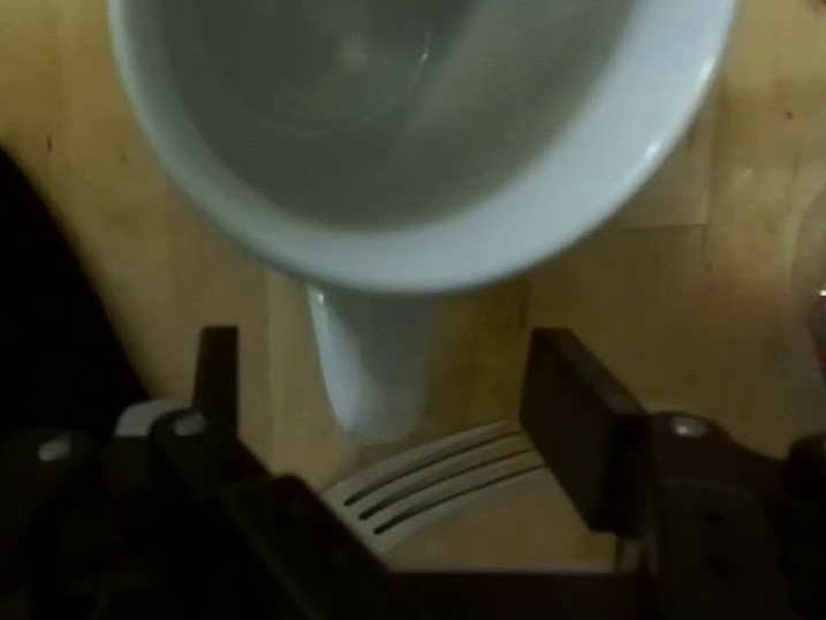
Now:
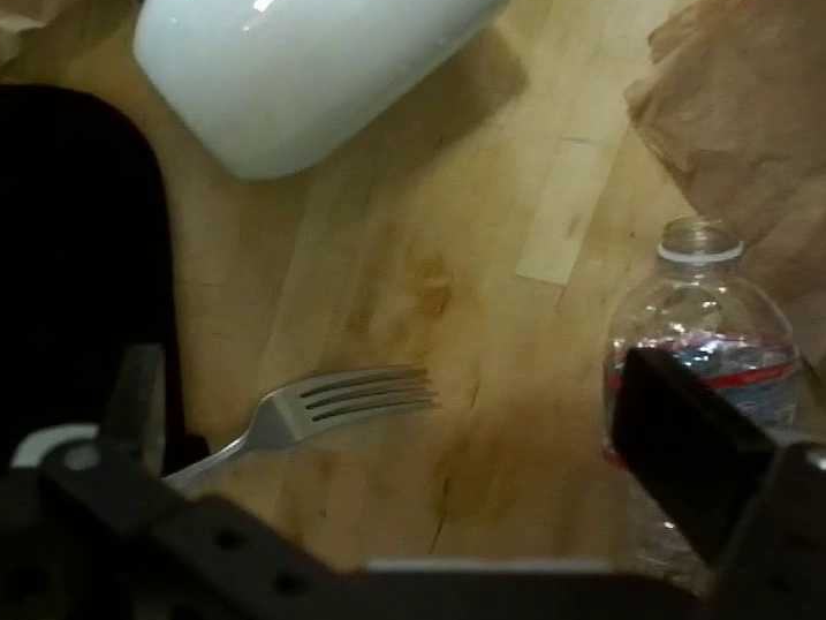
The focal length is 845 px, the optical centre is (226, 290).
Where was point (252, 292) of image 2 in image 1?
hidden
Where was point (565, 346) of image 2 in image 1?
[729, 317]
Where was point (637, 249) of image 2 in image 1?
[804, 134]
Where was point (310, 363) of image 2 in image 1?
[341, 452]
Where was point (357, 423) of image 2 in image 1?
[440, 521]
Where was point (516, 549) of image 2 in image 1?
out of view
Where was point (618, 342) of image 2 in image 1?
[819, 290]
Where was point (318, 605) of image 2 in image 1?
on the gripper
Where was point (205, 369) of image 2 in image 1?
hidden
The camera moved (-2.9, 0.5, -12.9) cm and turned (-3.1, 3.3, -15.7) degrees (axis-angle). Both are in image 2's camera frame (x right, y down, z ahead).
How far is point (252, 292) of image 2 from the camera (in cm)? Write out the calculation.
Same point in image 1: hidden, so can't triangulate
Estimated depth ≈ 34.8 cm
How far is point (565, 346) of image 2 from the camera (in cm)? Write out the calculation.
Same point in image 1: (729, 317)
Lens distortion: small
With the camera's turn undone = (729, 317) rotated by (3.1, -3.3, 15.7) degrees = (645, 396)
Parallax in x = 645 - 565 = 80 px
Pixels from centre = 645 - 226 = 419 px
Depth = (focal length · move right - pixels from centre · move ahead) / parallax = (845 · (-2.9) - 419 · (-12.9)) / 80 = (-2450.5 - (-5405.1)) / 80 = 2954.6 / 80 = 36.9 cm
